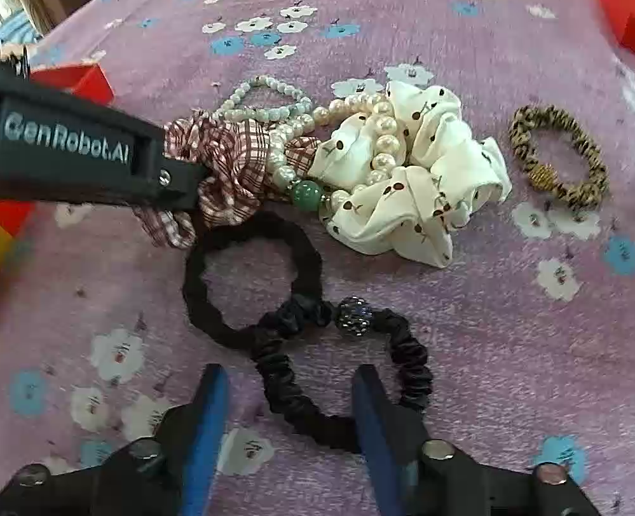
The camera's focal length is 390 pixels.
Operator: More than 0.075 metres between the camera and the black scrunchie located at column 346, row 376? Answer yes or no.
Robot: yes
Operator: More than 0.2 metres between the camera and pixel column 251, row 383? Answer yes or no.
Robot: no
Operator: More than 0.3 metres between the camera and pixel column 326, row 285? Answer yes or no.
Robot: no
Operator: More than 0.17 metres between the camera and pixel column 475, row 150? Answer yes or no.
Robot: no
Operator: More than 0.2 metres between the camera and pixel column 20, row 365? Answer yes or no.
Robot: no
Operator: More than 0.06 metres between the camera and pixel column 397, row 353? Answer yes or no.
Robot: yes
